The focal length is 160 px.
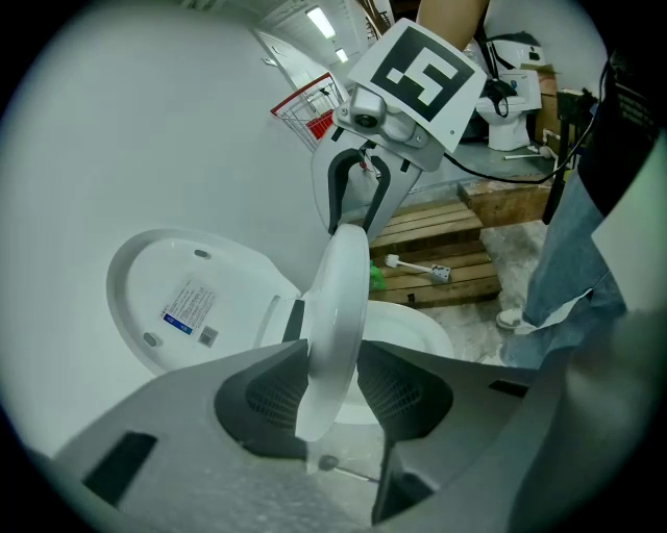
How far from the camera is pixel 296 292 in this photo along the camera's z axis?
557 millimetres

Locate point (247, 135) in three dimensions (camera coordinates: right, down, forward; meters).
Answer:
(-0.447, -0.658, 0.617)

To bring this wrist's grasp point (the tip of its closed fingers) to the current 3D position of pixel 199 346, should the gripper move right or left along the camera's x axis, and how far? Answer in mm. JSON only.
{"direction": "left", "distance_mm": 351}

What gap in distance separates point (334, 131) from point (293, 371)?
19.0 cm

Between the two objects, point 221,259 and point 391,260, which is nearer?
point 221,259

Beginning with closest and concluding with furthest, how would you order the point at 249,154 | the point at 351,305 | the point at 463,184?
the point at 351,305 → the point at 249,154 → the point at 463,184

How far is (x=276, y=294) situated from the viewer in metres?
0.535

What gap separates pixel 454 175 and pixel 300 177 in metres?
1.060

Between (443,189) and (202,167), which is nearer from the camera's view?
(202,167)

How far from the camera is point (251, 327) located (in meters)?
0.432

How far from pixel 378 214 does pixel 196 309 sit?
0.477m

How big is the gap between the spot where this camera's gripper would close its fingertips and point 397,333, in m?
0.457

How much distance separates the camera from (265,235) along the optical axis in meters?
0.669

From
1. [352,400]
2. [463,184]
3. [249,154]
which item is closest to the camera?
[352,400]

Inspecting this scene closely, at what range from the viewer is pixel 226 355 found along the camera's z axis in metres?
0.345

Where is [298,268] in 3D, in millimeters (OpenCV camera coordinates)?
(-193, 22, 824)

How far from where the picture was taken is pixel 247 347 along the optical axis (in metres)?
0.400

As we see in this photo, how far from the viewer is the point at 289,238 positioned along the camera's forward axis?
2.621 ft

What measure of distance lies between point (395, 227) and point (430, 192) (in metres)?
0.364

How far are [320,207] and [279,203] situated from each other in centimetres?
71.2

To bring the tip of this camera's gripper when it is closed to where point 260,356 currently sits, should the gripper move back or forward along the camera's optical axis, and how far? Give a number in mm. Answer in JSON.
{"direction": "back", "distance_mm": 46}

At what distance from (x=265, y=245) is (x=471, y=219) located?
1.118m

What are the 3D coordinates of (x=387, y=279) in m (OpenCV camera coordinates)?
(0.302, 0.091, 0.885)

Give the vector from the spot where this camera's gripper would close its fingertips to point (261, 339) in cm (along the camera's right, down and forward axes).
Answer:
(-23.8, 18.5, 33.0)

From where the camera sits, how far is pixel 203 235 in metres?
0.368

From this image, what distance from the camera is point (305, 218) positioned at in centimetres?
94.7

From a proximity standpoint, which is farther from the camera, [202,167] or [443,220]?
[443,220]
